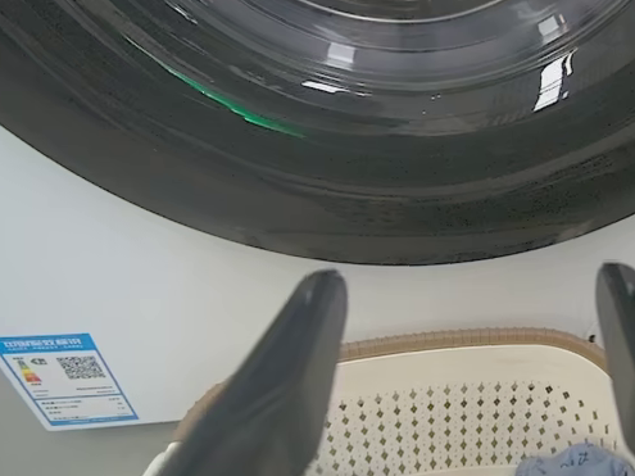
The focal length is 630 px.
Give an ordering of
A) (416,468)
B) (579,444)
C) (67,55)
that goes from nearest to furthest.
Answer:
(67,55) → (579,444) → (416,468)

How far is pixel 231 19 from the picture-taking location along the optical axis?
32.7 cm

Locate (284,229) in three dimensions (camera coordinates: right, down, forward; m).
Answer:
(-0.016, -0.005, 0.361)

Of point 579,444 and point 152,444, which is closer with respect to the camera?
point 579,444

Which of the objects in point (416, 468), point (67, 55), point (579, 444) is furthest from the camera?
point (416, 468)

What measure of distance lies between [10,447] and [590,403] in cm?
44.4

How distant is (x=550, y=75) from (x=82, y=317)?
13.12 inches

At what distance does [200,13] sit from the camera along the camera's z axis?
0.319 m

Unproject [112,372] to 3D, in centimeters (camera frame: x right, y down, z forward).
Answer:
(-13.7, 9.2, 50.5)

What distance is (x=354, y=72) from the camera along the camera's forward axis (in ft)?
1.114

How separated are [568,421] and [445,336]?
10.8 cm

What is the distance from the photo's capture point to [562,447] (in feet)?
1.469

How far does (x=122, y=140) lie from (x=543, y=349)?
286 millimetres

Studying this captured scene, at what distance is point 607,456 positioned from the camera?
0.381 m

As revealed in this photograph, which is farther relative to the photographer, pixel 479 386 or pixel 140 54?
pixel 479 386

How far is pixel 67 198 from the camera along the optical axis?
0.393 m

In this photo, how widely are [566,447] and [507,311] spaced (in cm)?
10.7

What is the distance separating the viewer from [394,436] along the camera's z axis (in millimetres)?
477

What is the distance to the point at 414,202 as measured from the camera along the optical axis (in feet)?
1.120

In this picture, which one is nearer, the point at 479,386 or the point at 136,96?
the point at 136,96

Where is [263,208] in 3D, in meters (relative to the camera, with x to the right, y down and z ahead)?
(-0.026, -0.015, 0.352)

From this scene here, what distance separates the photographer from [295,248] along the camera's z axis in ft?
1.214

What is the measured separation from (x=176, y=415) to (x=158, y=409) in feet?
0.046
